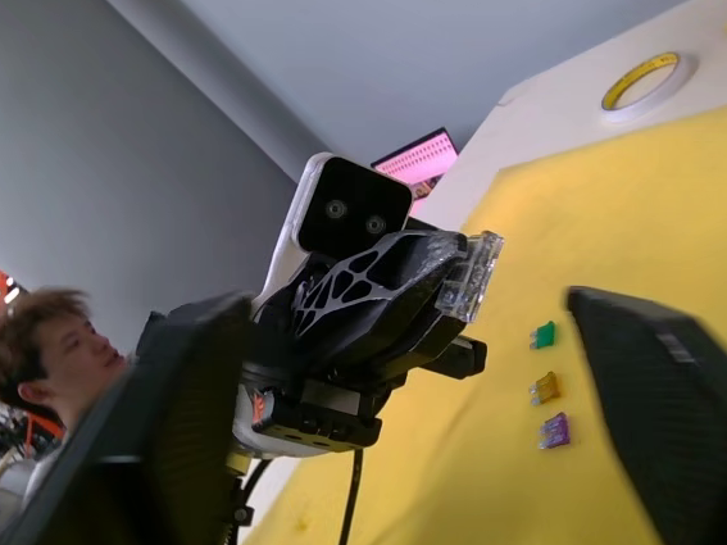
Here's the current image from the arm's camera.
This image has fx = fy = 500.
Depth of the spot at (219,316) from the viewer? Use inches. Roughly is fine.
3 inches

Are the camera and the spot at (290,475) separated by more than 30 inches? Answer yes or no.
no

Which lies at a shorter distance from the camera: the spot at (525,425) or the spot at (467,154)?
the spot at (525,425)

